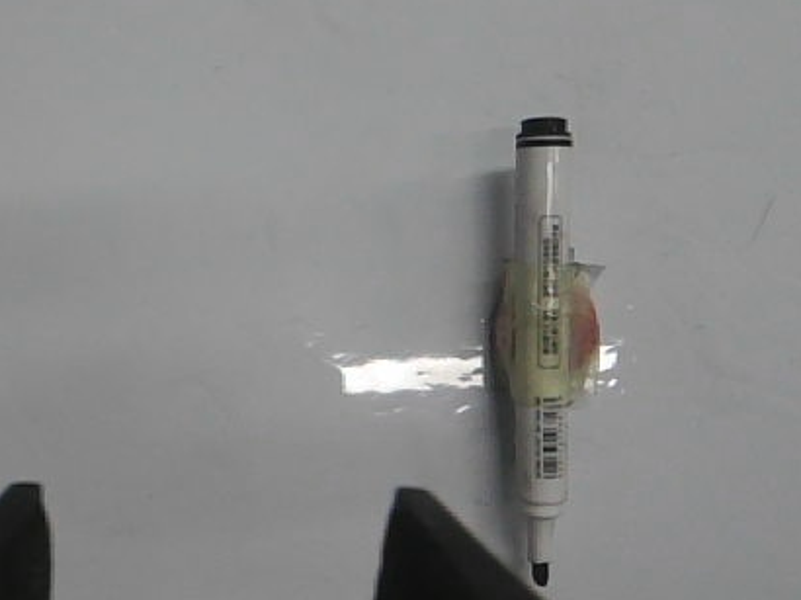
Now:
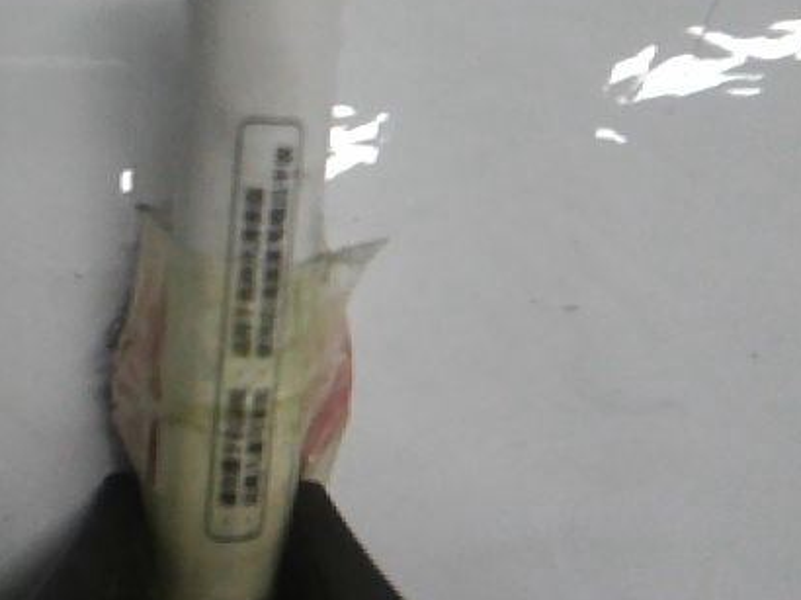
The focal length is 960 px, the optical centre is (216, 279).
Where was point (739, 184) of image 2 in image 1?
[784, 282]
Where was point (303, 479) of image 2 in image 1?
[574, 370]
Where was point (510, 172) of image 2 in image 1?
[673, 264]
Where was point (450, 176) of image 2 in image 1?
[646, 263]
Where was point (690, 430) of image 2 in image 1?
[761, 393]
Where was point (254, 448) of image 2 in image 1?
[554, 332]
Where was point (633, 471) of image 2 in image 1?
[732, 408]
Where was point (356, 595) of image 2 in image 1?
on the gripper
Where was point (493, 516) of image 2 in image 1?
[660, 417]
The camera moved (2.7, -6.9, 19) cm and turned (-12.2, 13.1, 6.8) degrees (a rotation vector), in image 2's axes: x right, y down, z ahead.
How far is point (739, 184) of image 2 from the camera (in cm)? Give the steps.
In image 1: (784, 282)
Lens distortion: small
Without the rotation = (784, 282) rotated by (12.2, -13.1, -6.8) degrees = (515, 33)
Disparity in x = 515 - 739 = -224 px
Pixels from centre = 515 - 216 = 299 px
Depth = (focal length × move right - pixels from centre × move ahead) / disparity = (960 × 2.7 - 299 × 19) / (-224) = (2592 - 5681) / (-224) = -3089 / (-224) = 13.8 cm
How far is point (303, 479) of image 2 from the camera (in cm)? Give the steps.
In image 1: (574, 370)
Lens distortion: small
Without the rotation = (574, 370) rotated by (12.2, -13.1, -6.8) degrees = (337, 137)
Disparity in y = 137 - 479 = -342 px
Pixels from centre = 137 - 279 = -142 px
Depth = (focal length × move down - pixels from centre × move ahead) / disparity = (960 × (-6.9) - (-142) × 19) / (-342) = (-6624 - (-2698)) / (-342) = -3926 / (-342) = 11.5 cm
